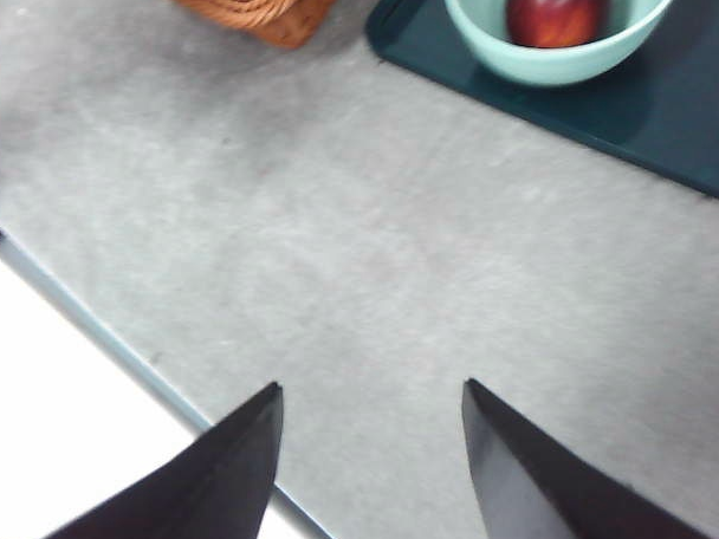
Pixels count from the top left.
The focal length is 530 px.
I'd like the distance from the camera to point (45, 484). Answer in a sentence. Measured from the camera, point (45, 484) is 33.5 centimeters away.
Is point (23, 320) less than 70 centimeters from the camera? Yes
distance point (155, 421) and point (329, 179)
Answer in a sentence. The actual distance between point (155, 421) and point (329, 179) is close to 18.4 centimeters.
